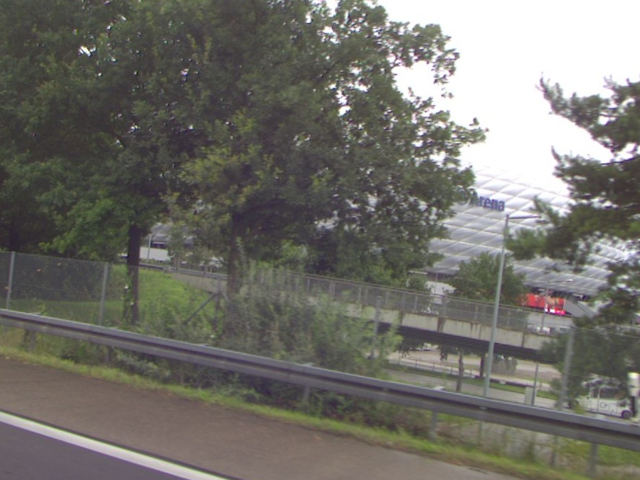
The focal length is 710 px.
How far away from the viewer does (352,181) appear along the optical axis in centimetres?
1351

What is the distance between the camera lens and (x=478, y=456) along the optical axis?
8.97 metres

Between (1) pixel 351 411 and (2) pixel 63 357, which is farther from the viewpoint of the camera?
(2) pixel 63 357

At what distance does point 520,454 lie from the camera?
33.5ft

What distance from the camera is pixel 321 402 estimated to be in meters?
10.7

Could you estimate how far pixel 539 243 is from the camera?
14.8 metres

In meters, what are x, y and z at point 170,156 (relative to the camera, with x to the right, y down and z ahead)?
(-3.33, -1.78, 15.68)

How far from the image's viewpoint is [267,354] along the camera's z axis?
37.8 feet

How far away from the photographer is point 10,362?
11745mm

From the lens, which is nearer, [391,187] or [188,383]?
[188,383]

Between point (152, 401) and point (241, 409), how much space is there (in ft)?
4.20

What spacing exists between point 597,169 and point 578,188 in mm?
606

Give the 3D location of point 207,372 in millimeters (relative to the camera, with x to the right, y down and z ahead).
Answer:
(-1908, 2135, 11693)

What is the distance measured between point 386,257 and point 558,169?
3724 mm

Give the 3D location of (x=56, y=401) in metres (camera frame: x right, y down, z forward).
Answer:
(-3.34, 1.96, 8.62)

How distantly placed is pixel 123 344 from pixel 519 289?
6438 centimetres

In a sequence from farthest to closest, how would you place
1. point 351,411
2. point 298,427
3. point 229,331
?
point 229,331
point 351,411
point 298,427

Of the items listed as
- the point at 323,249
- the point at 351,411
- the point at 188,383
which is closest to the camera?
the point at 351,411

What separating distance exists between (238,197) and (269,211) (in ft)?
2.19

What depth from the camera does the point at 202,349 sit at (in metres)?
11.1

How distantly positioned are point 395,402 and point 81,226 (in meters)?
9.24

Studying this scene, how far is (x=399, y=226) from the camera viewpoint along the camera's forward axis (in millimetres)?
14956
